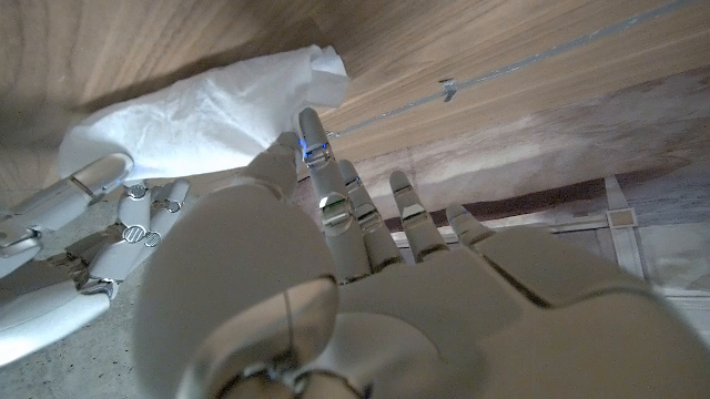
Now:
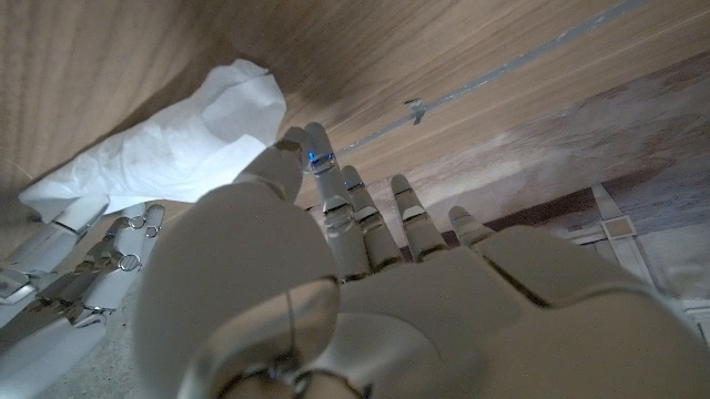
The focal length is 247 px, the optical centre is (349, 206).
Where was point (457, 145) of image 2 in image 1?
[481, 123]
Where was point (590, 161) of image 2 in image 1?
[609, 152]
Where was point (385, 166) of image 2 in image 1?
[409, 137]
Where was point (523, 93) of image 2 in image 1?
[552, 80]
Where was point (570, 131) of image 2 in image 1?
[596, 121]
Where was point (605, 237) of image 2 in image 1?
[607, 226]
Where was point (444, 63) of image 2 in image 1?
[481, 51]
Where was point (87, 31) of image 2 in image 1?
[222, 17]
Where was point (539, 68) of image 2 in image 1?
[571, 59]
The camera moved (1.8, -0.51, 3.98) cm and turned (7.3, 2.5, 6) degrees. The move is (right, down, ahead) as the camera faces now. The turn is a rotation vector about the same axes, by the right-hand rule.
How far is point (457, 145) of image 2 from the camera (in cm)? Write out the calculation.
In image 1: (481, 123)
Lens distortion: small, but non-square pixels can throw off triangulation
Estimated depth ≈ 43.8 cm
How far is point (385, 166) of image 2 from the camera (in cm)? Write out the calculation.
In image 1: (409, 137)
Lens distortion: small
Corrected for the turn = (409, 137) rotated by (-7.3, -2.5, -6) degrees = (391, 165)
Shift in x = 391 − 385 = 6 px, too small to triangulate
Estimated depth ≈ 44.1 cm
